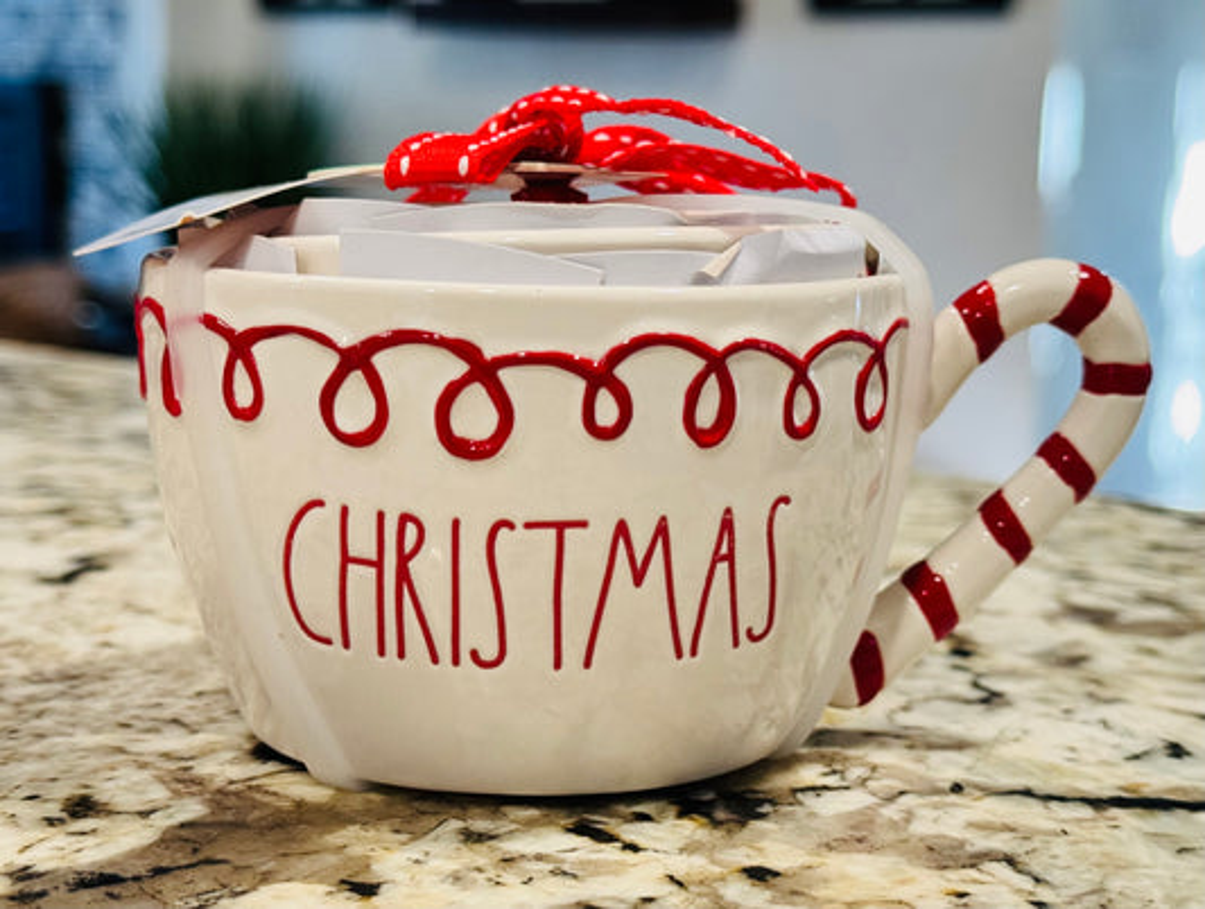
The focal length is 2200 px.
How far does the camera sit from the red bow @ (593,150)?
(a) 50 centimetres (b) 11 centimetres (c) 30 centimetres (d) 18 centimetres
c

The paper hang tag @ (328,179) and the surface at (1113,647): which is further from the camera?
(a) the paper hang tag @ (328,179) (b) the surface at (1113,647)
b

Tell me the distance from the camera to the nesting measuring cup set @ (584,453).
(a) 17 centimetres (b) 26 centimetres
b

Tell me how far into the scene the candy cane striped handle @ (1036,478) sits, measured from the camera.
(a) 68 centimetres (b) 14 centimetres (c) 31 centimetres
c

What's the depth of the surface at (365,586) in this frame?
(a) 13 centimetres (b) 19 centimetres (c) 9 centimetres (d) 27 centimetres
d

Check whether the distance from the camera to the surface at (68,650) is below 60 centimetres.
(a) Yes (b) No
a

